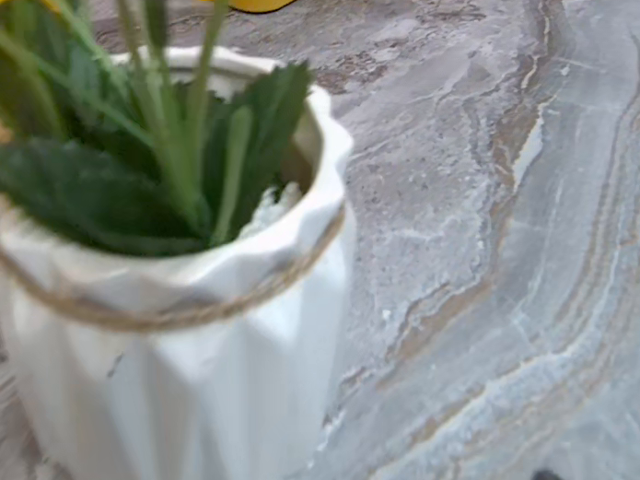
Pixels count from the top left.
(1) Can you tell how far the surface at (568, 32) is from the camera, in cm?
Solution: 37.1 centimeters
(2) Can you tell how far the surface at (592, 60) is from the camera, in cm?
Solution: 34.9 centimeters
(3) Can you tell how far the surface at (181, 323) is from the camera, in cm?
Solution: 12.0 centimeters
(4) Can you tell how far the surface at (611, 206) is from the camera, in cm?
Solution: 26.7 centimeters
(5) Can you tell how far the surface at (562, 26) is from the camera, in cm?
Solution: 37.5 centimeters
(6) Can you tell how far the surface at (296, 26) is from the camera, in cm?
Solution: 36.2 centimeters
